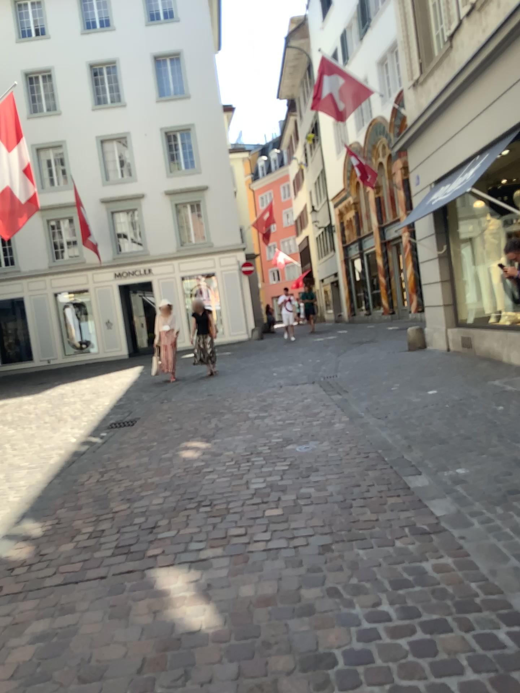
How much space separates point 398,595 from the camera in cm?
240

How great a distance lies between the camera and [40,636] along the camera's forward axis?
2.42 metres

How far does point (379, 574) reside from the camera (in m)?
2.60

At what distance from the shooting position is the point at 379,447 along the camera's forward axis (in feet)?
15.6

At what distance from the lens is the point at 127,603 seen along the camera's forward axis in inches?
102

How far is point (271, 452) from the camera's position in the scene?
16.0ft

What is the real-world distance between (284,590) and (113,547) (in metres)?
1.22

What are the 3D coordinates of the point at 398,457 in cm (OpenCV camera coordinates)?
(105, 86, 440)

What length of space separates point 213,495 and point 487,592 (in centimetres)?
200

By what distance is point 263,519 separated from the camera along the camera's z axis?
3.38 m

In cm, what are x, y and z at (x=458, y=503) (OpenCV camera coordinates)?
(115, 93, 335)

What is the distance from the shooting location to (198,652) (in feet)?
7.01

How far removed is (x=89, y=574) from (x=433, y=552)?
1743 millimetres

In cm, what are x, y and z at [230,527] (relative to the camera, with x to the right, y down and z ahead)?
(-18, 106, 331)

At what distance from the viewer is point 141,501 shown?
4.03 meters
